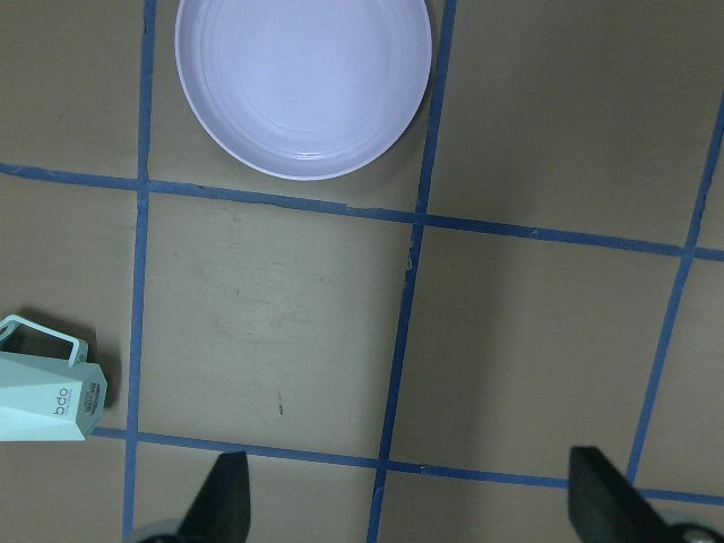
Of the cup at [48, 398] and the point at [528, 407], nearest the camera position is the cup at [48, 398].
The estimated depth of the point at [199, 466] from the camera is 50.9 centimetres.
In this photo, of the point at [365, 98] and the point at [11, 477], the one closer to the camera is the point at [365, 98].
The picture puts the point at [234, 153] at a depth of 42.5 centimetres.
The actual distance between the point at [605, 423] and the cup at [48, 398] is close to 49.5 centimetres.
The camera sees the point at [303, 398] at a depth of 49.5 centimetres.
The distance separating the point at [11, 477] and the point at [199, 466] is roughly 18.7 centimetres.
